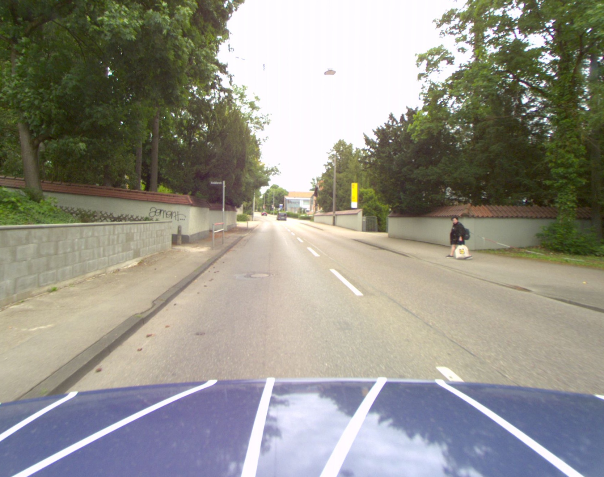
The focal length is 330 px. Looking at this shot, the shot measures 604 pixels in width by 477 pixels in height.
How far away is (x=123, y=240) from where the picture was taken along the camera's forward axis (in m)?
8.51

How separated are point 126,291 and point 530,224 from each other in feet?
53.7

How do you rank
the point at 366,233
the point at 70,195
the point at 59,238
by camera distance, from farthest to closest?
the point at 366,233
the point at 70,195
the point at 59,238

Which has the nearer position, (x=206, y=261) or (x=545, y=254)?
(x=206, y=261)

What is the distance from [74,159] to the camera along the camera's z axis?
29.7 feet

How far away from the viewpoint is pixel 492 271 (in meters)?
10.5

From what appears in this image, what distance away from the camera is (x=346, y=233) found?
93.4 ft

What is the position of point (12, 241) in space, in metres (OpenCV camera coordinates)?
(-4.46, 0.05, 4.68)

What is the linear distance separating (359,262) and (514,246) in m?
8.28

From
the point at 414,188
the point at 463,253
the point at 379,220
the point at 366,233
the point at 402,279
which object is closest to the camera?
the point at 402,279

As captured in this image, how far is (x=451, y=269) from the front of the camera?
425 inches

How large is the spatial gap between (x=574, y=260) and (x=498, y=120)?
7.92m

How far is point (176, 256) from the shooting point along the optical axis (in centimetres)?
1180

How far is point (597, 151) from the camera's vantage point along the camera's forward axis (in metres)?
15.3

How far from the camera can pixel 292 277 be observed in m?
8.82

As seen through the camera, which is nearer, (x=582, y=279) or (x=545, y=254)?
(x=582, y=279)

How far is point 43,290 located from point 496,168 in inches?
801

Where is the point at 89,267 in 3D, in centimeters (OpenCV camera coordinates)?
(-469, 64, 687)

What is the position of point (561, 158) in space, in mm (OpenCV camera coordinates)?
(10444, -3322, 14286)

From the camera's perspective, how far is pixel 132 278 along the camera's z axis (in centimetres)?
788

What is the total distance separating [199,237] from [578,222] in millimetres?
17748

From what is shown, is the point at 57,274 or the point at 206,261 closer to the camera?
the point at 57,274

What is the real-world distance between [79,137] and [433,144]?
50.0 feet
